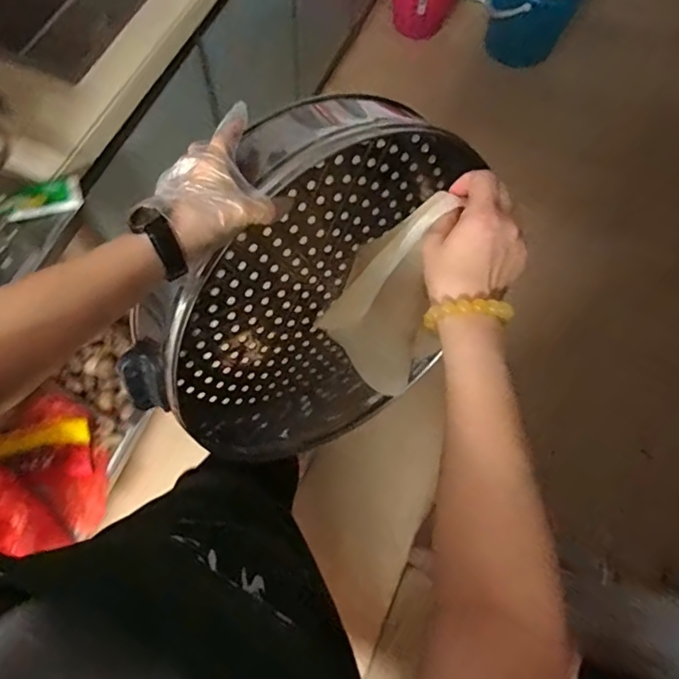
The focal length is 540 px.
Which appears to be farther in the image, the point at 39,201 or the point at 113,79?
the point at 113,79

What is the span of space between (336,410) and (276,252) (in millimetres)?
421

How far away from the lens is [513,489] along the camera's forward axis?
360 mm

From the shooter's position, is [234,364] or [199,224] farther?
[234,364]

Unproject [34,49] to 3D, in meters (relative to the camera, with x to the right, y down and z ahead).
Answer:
(-0.694, -0.662, 1.116)

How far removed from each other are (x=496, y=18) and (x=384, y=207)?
1379 mm

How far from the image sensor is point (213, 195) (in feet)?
1.498

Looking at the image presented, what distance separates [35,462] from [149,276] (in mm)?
1020

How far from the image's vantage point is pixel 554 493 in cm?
173.2

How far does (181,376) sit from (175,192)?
0.326 metres

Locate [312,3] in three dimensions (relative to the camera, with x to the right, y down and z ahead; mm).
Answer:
(-92, -1105, 1686)

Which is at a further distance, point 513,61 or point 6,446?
point 513,61

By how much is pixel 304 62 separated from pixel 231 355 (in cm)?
146.3

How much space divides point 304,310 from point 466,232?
1.313 feet

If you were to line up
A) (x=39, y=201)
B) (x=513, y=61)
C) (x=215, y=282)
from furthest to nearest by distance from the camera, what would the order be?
(x=513, y=61)
(x=39, y=201)
(x=215, y=282)

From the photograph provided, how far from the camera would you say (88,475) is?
1242 mm

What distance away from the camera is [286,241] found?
678 millimetres

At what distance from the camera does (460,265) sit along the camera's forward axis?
42.2 centimetres

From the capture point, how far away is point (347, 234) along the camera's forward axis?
73.7cm

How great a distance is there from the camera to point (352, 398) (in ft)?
3.280

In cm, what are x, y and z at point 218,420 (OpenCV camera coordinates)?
(-19.2, 12.1, 84.0)

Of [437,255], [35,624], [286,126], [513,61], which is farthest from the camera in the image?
[513,61]

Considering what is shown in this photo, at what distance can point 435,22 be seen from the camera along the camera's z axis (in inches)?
74.78
